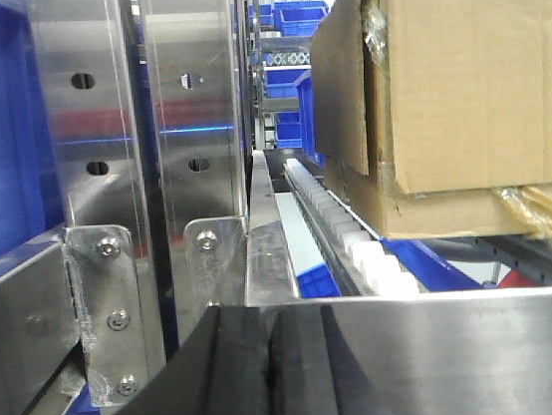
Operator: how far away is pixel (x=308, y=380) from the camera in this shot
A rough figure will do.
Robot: Pixel (x=308, y=380) has a depth from the camera of 80 millimetres.
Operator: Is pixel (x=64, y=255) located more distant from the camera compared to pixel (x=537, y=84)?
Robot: No
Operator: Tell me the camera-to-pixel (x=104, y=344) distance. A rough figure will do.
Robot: The z-distance from the camera to pixel (x=104, y=344) is 300 millimetres.
